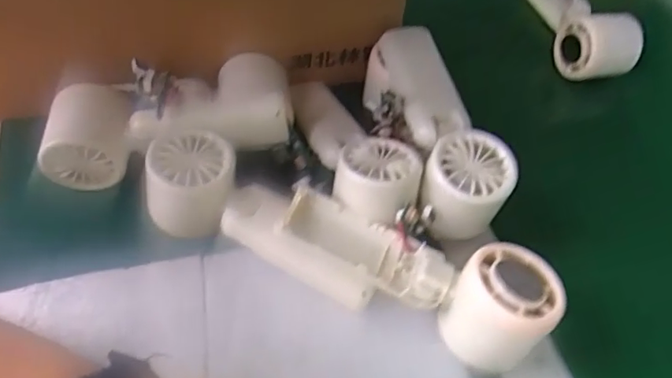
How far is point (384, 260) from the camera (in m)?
0.32
